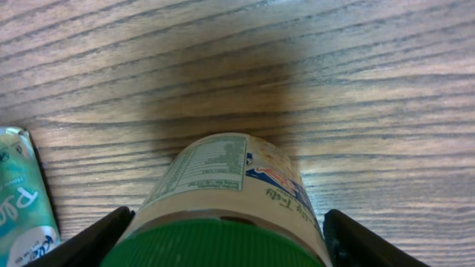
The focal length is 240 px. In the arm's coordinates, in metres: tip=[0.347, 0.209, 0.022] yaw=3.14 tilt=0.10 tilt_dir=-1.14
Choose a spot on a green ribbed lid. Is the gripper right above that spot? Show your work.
Green ribbed lid: pixel (203, 242)
Going straight down, the gripper lands at: (237, 183)
Offset right in the picture ≈ -0.004 m
Offset up in the picture ≈ 0.026 m, after correcting for the viewing angle (in raw pixels, the point is below the landing spot)
Picture right, in the arm's axes = (cos(yaw), sin(yaw)) = (cos(3.14), sin(3.14)) = (-1.000, 0.002)
Picture up, in the arm's axes = (-sin(yaw), cos(yaw)) = (-0.002, -1.000)
Move = offset right × picture right + offset up × picture up = -0.004 × (-1.000, 0.002) + 0.026 × (-0.002, -1.000) = (0.004, -0.026) m
Goal = tip + move = (0.347, 0.209) + (0.004, -0.026) = (0.351, 0.183) m
Length of the move = √(0.004² + (-0.026)²) = 0.026 m
Lined up (within 0.02 m)? 0.026 ≥ 0.02, so no
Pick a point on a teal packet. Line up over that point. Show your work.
Teal packet: pixel (28, 228)
Going straight down, the gripper lands at: (237, 183)
Offset right in the picture ≈ -0.103 m
Offset up in the picture ≈ -0.020 m
Picture right, in the arm's axes = (cos(yaw), sin(yaw)) = (cos(3.14), sin(3.14)) = (-1.000, 0.002)
Picture up, in the arm's axes = (-sin(yaw), cos(yaw)) = (-0.002, -1.000)
Move = offset right × picture right + offset up × picture up = -0.103 × (-1.000, 0.002) + (-0.020) × (-0.002, -1.000) = (0.103, 0.020) m
Goal = tip + move = (0.347, 0.209) + (0.103, 0.020) = (0.450, 0.229) m
Length of the move = √(0.103² + 0.020²) = 0.105 m
Lined up before the move (within 0.02 m)? 0.105 ≥ 0.02, so no
